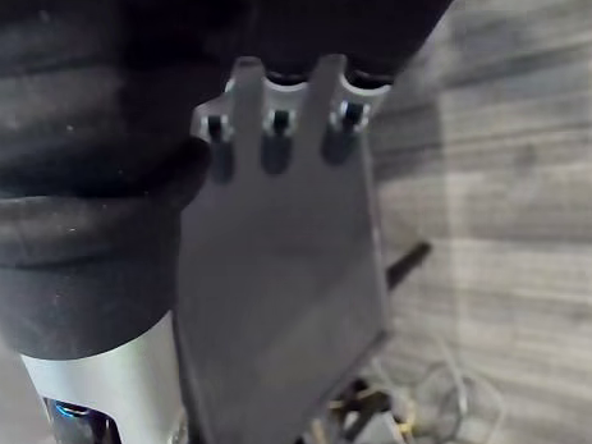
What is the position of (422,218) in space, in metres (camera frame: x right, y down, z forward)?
(0.241, -0.008, 0.775)

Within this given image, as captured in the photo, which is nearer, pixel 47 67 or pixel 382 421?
pixel 47 67

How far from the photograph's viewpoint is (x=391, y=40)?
82mm

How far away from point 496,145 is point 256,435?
55.5 centimetres

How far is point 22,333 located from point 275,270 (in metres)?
0.37

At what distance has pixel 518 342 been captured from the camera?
0.76m

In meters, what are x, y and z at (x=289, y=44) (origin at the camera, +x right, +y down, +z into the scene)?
(-0.001, -0.038, 0.082)

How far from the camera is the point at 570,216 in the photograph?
0.63 metres

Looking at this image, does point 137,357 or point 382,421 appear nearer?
point 137,357

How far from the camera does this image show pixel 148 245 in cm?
6.0

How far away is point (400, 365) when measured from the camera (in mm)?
943

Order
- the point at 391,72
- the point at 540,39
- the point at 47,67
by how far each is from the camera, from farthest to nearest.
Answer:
the point at 540,39 → the point at 391,72 → the point at 47,67

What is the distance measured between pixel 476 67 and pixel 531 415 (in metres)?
0.65

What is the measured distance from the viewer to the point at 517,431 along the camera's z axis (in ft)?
2.72

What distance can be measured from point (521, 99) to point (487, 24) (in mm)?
120

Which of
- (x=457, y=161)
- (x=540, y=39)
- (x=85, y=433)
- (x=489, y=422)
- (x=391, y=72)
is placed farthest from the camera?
(x=489, y=422)

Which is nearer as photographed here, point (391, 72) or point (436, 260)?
point (391, 72)

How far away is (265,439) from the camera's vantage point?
16.72 inches

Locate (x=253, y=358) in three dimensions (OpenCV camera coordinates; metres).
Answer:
(-0.045, 0.143, 0.404)

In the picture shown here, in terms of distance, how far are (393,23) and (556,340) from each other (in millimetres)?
802

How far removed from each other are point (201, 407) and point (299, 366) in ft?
0.48

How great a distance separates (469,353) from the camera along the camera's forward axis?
82.6 cm

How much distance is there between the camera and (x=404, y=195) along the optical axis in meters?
0.78
